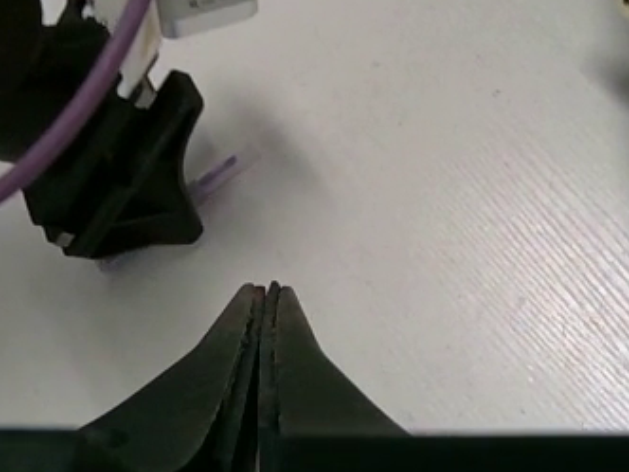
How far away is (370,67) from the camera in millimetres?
421

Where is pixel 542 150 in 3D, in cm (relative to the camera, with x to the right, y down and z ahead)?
(11.5, -4.3, 37.5)

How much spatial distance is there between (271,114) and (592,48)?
0.177 meters

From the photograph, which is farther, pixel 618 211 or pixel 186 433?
pixel 618 211

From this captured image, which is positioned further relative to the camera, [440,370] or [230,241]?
[230,241]

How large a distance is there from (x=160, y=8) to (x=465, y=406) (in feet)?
0.726

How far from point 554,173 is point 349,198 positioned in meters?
0.105

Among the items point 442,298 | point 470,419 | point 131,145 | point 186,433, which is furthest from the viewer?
point 442,298

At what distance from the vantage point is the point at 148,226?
0.376 m

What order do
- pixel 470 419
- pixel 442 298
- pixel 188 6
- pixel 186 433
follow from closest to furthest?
1. pixel 186 433
2. pixel 188 6
3. pixel 470 419
4. pixel 442 298

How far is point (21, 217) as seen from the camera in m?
0.465

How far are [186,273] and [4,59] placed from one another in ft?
0.688

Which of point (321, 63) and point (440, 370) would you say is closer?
point (440, 370)

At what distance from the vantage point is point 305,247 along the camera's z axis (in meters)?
0.398

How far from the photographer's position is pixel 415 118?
0.402 metres

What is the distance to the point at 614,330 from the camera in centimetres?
33.9

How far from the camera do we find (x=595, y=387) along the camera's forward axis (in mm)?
334

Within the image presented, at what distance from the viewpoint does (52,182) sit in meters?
0.319

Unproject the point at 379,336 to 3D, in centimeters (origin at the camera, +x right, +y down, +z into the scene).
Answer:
(3.2, 5.0, 37.1)

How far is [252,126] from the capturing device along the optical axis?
432 mm

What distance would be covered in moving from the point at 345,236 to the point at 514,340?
10.1cm

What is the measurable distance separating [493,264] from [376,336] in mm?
68

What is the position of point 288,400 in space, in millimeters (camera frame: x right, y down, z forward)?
(-3, 20, 89)
